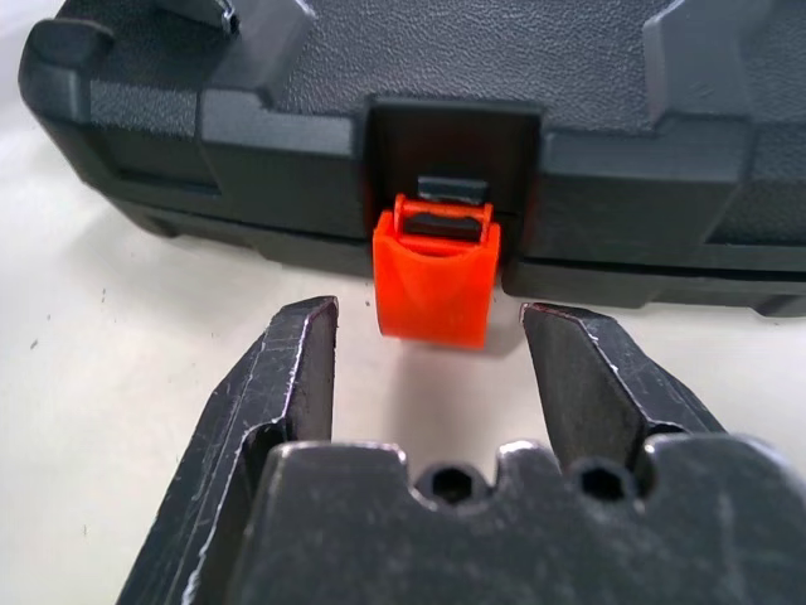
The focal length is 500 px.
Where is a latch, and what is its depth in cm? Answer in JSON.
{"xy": [435, 284], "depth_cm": 11.4}
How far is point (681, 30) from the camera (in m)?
0.108
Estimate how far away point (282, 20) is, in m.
0.120
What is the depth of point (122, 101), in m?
0.117
